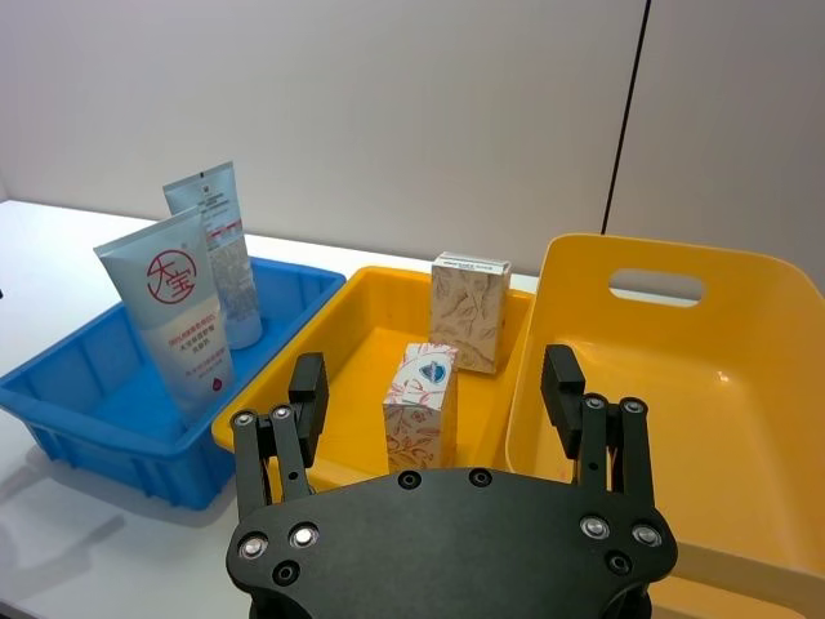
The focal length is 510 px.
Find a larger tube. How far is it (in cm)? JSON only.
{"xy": [174, 321], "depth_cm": 34.0}
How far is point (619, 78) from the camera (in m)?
0.444
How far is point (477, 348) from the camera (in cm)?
40.8
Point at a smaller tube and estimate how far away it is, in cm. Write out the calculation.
Pixel: (219, 252)
Edge pixels: (197, 174), (240, 348)
Size in the image = sqrt((240 - 197)^2 + (348 - 174)^2) = 179 px
Real size ≈ 15.5 cm
Distance from the camera = focal length * real size / size in the image = 510 * 15.5 / 179 = 44.2 cm
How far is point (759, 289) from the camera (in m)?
0.407
